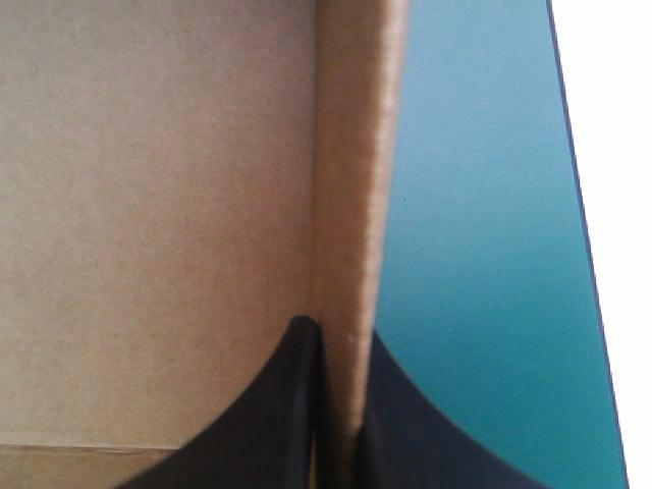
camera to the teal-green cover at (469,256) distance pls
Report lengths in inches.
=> 8.6 inches from the camera.
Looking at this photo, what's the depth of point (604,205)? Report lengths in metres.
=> That's 0.227 metres.
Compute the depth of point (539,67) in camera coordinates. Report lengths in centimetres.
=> 21.1 centimetres from the camera.
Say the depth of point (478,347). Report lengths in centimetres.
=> Somewhere near 22.6 centimetres.
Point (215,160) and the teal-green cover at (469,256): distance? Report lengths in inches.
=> Around 4.6 inches.
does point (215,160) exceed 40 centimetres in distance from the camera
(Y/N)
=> N
